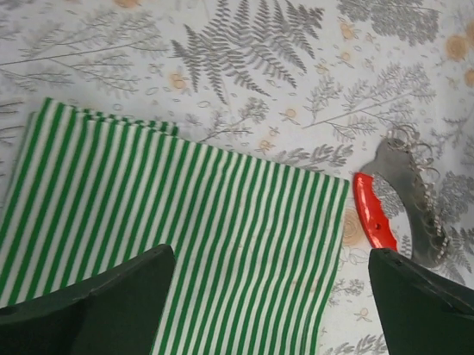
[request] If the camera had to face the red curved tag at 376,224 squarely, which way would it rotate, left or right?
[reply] right
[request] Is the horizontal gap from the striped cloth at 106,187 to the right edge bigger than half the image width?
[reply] yes
